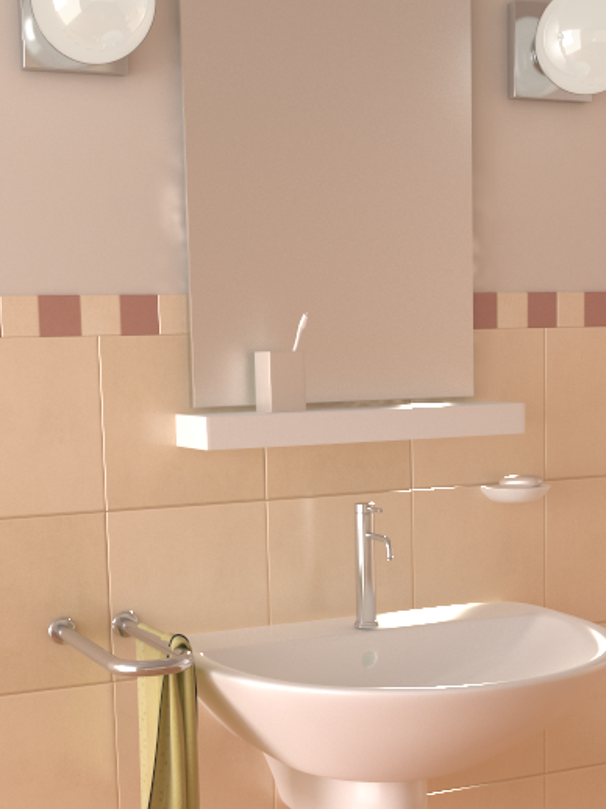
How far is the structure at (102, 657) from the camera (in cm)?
198.7
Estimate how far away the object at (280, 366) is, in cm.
213.5
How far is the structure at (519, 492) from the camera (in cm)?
237.3
